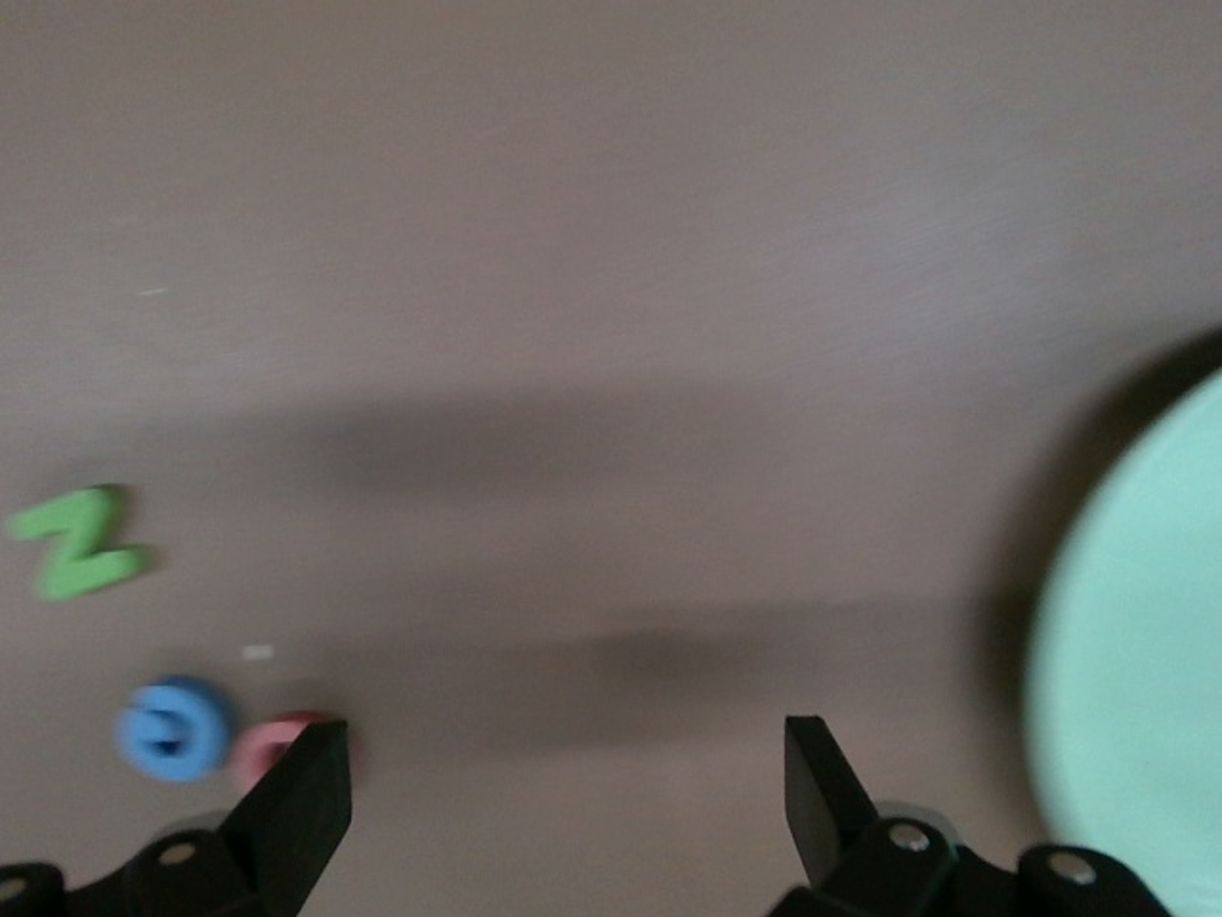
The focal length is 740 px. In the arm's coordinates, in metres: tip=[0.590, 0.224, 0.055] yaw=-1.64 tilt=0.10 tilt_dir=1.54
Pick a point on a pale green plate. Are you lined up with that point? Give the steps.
Pale green plate: pixel (1127, 640)
Going straight down, the gripper lands at: (596, 638)
Offset right in the picture ≈ 0.148 m
Offset up in the picture ≈ 0.003 m
Picture right, in the arm's axes = (cos(yaw), sin(yaw)) = (cos(-1.64), sin(-1.64)) = (-0.069, -0.998)
Picture up, in the arm's axes = (-sin(yaw), cos(yaw)) = (0.998, -0.069)
Move = offset right × picture right + offset up × picture up = 0.148 × (-0.069, -0.998) + 0.003 × (0.998, -0.069) = (-0.007, -0.148) m
Goal = tip + move = (0.590, 0.224) + (-0.007, -0.148) = (0.583, 0.076) m
Distance to move = √((-0.007)² + (-0.148)²) = 0.148 m
Lined up (within 0.02 m)? 0.148 ≥ 0.02, so no
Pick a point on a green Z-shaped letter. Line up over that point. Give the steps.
Green Z-shaped letter: pixel (83, 516)
Going straight down, the gripper lands at: (596, 638)
Offset right in the picture ≈ -0.154 m
Offset up in the picture ≈ 0.037 m
Picture right, in the arm's axes = (cos(yaw), sin(yaw)) = (cos(-1.64), sin(-1.64)) = (-0.069, -0.998)
Picture up, in the arm's axes = (-sin(yaw), cos(yaw)) = (0.998, -0.069)
Move = offset right × picture right + offset up × picture up = -0.154 × (-0.069, -0.998) + 0.037 × (0.998, -0.069) = (0.048, 0.151) m
Goal = tip + move = (0.590, 0.224) + (0.048, 0.151) = (0.638, 0.375) m
Distance to move = √(0.048² + 0.151²) = 0.158 m
Lined up before the move (within 0.02 m)? 0.158 ≥ 0.02, so no
